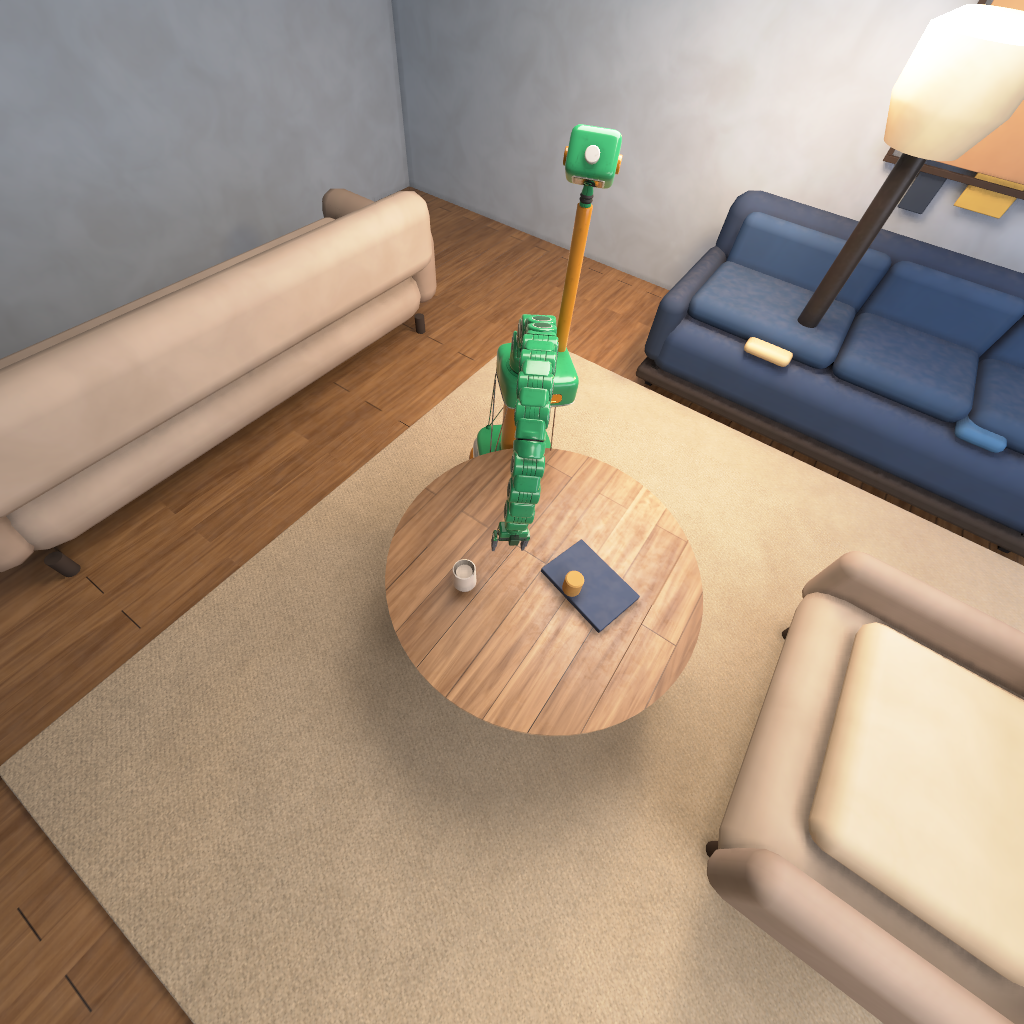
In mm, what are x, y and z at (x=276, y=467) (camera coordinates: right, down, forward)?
(-1312, -248, 2605)

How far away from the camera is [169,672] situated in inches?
76.14

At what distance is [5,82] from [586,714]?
4.084 metres

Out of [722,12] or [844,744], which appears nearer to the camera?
[844,744]

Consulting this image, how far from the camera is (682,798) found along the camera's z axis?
5.904 ft

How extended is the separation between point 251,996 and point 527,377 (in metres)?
2.040

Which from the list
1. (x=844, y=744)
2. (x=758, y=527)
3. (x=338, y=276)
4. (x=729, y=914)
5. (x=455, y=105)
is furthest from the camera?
(x=455, y=105)

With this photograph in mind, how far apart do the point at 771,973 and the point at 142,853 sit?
214.0cm

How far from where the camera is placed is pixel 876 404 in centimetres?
253.6

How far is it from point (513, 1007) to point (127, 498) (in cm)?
250.5

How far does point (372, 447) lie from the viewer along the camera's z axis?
8.979ft

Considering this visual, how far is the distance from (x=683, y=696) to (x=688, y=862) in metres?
0.583

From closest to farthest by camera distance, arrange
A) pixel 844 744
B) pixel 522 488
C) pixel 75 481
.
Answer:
pixel 522 488 < pixel 844 744 < pixel 75 481

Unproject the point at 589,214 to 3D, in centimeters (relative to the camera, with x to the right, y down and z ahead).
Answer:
(25.5, -97.8, 153.8)

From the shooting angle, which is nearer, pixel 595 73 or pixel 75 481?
pixel 75 481

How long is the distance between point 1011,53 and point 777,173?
1586 mm

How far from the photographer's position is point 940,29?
169.9cm

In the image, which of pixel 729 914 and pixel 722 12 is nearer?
pixel 729 914

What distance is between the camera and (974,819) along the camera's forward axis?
1358mm

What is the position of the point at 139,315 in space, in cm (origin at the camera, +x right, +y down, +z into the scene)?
(-146.4, -77.2, 183.8)

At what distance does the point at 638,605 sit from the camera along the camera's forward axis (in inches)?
69.75

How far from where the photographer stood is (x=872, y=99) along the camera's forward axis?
8.596ft

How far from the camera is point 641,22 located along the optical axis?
9.707ft
